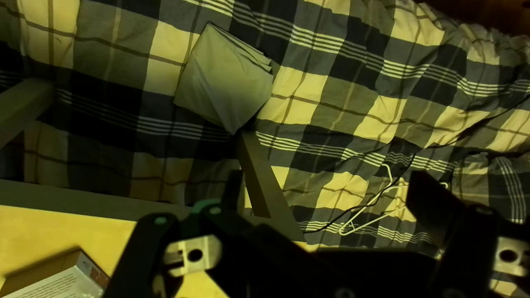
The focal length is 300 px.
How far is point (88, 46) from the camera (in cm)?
63.9
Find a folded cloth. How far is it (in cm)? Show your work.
Position in the image: (228, 82)
Opposite edges: (188, 61), (265, 103)
Size in the image = sqrt((265 - 188)^2 + (103 - 61)^2) = 88 px
Physical size ≈ 20.4 cm
Depth = focal length * physical size / size in the image = 300 * 20.4 / 88 = 69.5 cm
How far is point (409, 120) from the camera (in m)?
0.923
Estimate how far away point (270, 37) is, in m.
0.708
